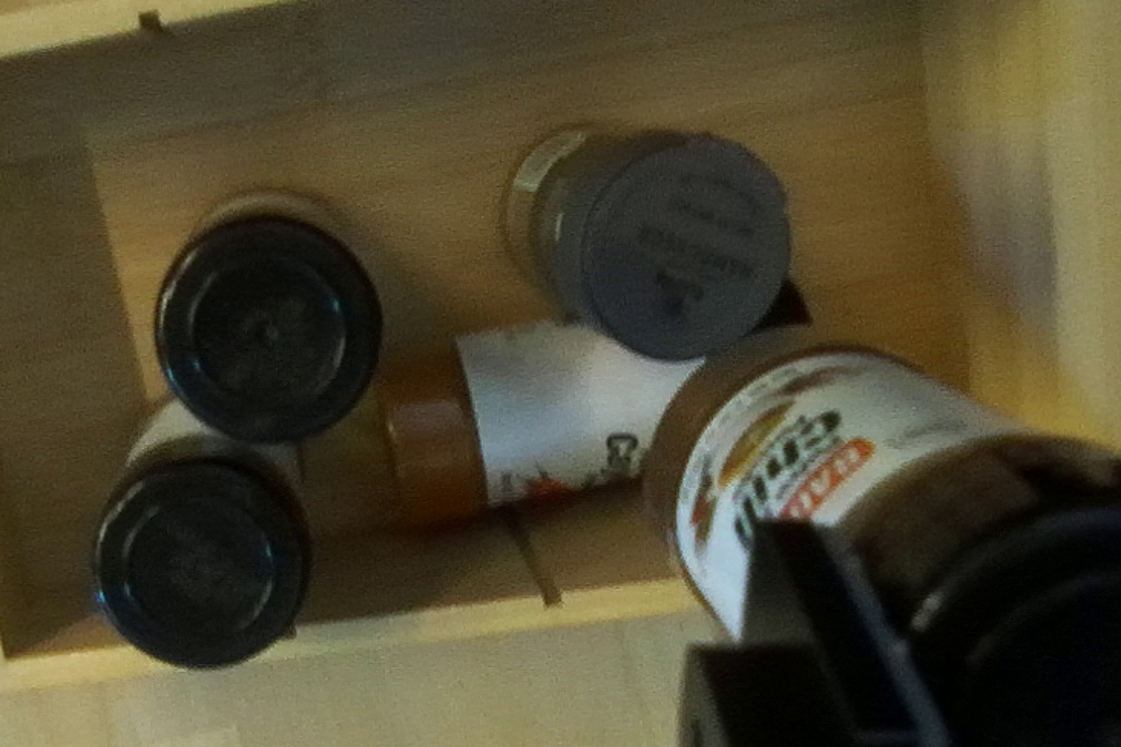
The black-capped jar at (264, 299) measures 0.044 meters across.
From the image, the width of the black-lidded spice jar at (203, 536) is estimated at 0.043 meters.
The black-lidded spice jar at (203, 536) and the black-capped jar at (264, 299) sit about 0.049 meters from each other.
